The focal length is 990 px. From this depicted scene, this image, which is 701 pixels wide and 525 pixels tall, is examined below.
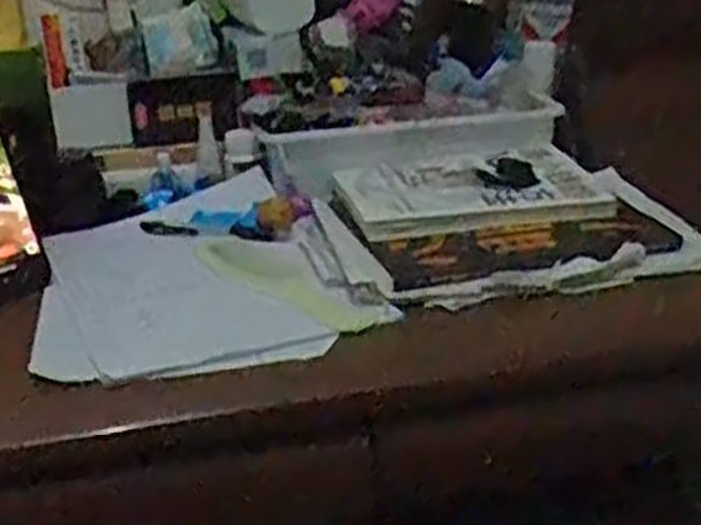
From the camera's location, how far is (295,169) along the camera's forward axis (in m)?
0.909

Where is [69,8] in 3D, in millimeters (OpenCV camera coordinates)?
(-281, -255, 983)

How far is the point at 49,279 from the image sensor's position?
2.551ft

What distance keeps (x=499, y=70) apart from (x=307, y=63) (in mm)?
197

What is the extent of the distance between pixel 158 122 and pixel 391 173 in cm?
23.9

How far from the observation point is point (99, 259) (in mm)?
815

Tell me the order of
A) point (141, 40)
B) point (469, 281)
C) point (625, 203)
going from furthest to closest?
point (141, 40) → point (625, 203) → point (469, 281)

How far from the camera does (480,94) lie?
963 mm

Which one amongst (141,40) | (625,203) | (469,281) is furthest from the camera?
(141,40)

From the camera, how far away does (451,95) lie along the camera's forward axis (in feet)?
3.026

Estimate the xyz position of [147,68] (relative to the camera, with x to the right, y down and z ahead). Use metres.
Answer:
(-0.203, -0.195, 0.986)

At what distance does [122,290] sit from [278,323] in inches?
5.66

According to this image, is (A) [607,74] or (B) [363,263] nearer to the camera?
(B) [363,263]

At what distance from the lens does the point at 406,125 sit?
2.950 feet

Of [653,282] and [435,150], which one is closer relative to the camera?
[653,282]

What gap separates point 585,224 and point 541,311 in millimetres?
93

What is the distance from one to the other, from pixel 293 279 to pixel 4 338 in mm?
225

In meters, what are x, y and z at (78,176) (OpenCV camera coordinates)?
(-0.267, -0.084, 0.962)

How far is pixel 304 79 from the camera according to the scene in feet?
3.099

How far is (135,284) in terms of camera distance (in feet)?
2.503

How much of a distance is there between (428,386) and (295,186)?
0.271 meters

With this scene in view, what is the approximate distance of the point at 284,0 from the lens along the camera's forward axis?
96.4 cm
